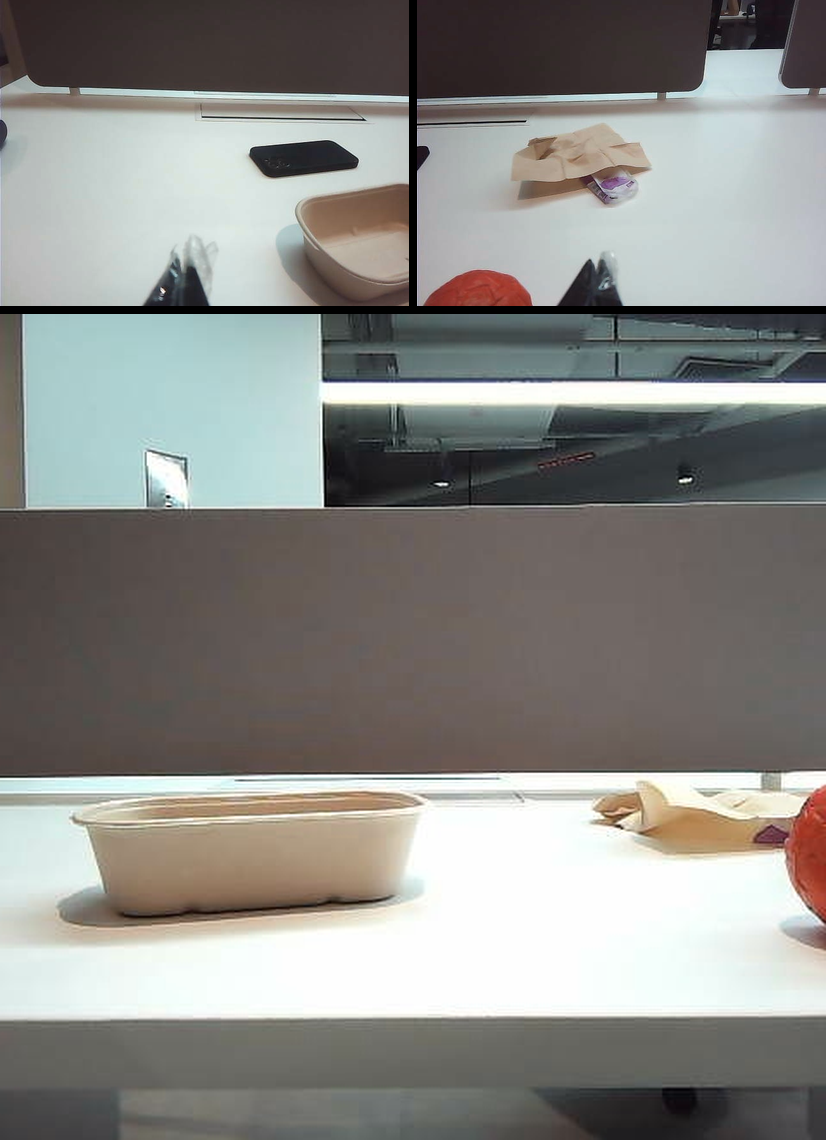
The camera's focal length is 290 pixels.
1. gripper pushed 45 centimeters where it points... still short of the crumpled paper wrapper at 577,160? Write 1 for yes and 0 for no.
0
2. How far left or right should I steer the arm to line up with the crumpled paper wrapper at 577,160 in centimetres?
Left 6.7 centimeters
